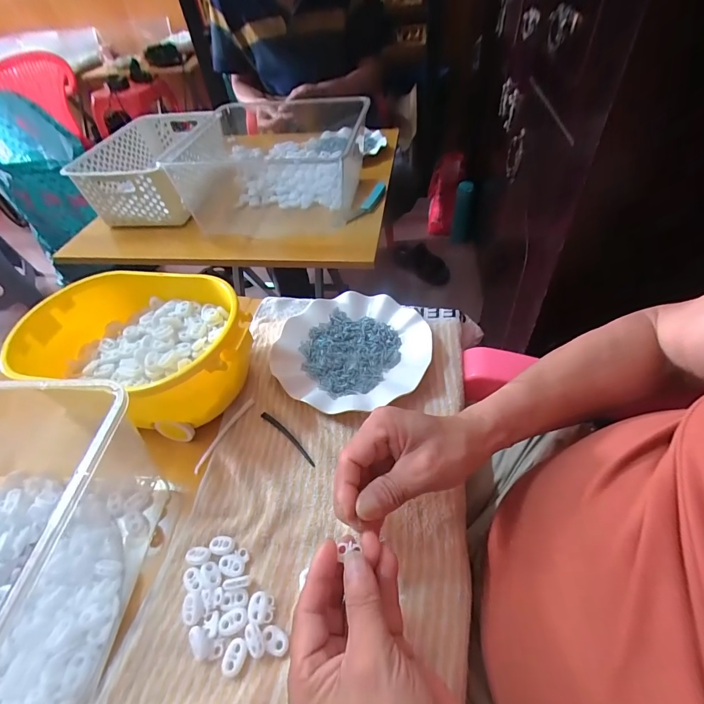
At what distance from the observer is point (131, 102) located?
1571 mm

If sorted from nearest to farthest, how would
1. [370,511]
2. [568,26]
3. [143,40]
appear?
1. [370,511]
2. [568,26]
3. [143,40]

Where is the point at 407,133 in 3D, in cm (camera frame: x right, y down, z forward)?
(25.9, -102.3, 178.4)

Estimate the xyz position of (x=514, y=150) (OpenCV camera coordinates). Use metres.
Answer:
(0.289, -0.359, 0.677)

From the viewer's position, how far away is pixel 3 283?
4.442 feet

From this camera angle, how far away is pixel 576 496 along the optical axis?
0.869ft

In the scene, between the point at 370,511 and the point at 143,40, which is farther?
the point at 143,40

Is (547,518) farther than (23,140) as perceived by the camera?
No

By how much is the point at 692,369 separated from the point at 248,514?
0.419 m

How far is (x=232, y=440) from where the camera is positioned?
0.406 meters

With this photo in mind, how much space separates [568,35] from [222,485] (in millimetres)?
643

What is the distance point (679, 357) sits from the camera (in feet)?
1.119

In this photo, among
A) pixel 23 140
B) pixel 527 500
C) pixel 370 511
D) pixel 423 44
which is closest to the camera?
pixel 370 511

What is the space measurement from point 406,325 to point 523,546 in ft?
0.895

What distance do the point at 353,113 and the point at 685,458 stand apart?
3.654 feet

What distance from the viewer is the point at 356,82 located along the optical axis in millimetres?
1148

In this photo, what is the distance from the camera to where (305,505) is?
353 mm

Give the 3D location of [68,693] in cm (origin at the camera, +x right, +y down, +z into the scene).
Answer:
(-20.0, 24.1, 26.9)

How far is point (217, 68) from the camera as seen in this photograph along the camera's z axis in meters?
1.136

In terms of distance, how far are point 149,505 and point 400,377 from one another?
28.1cm

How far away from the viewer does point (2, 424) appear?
41.9cm

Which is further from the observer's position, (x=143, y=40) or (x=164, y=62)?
(x=143, y=40)

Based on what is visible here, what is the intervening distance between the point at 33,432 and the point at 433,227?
1.403 meters
